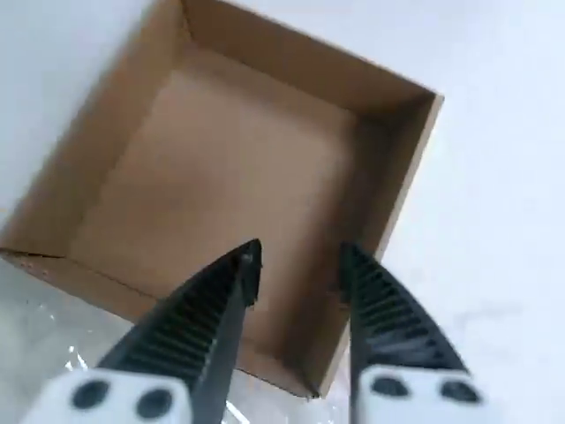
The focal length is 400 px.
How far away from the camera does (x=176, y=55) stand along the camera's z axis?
9.75 inches

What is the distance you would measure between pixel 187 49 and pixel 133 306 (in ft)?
0.537

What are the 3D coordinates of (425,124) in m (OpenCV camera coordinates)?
(0.069, -0.045, 0.205)

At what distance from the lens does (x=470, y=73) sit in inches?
10.65

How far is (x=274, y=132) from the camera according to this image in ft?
0.817

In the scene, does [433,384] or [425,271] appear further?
[425,271]

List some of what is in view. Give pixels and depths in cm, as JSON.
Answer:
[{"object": "box", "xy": [222, 159], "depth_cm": 24.2}]

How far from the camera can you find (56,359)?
0.690ft

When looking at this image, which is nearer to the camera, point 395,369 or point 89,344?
point 395,369

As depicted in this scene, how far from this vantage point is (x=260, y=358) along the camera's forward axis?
20.3cm

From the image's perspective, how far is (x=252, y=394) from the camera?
0.699 feet

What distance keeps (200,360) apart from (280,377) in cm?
10.3

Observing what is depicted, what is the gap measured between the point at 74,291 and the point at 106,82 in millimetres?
100

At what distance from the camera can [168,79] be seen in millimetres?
250

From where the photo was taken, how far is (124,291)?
8.09 inches

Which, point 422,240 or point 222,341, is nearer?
point 222,341

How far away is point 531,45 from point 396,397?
0.970ft

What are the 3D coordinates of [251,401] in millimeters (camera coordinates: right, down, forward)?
(-21, 101, 212)
